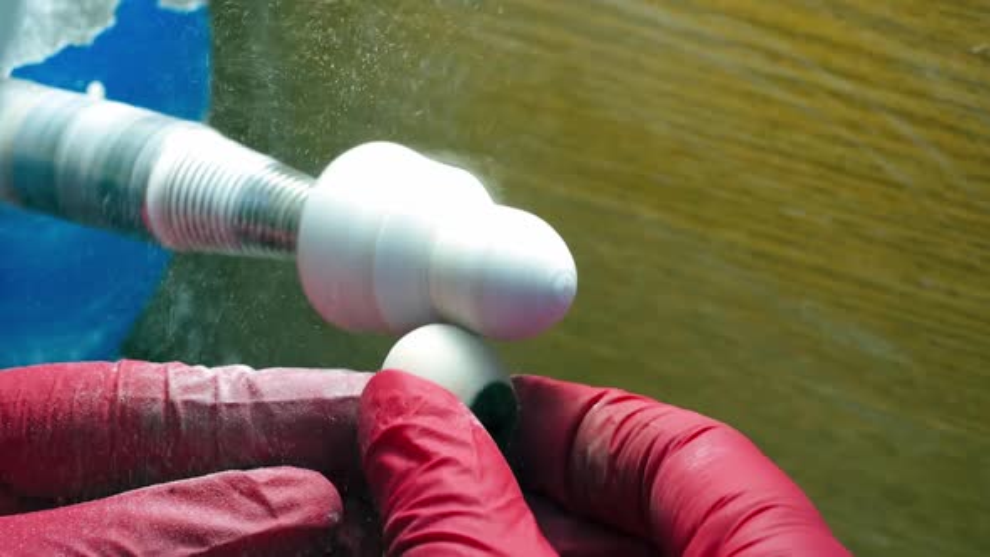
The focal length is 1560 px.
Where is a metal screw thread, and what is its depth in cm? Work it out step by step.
Location: (225, 198)
Endpoints: (151, 182), (301, 215)
Apparent size = √((301 - 151)² + (215 - 182)²) = 154 px
Real size ≈ 2.7 cm
Distance = focal length · real size / apparent size = 1560 · 2.7 / 154 = 27.4 cm
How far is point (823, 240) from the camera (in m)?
0.305
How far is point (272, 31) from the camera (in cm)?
30.2
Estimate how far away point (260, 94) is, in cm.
30.4
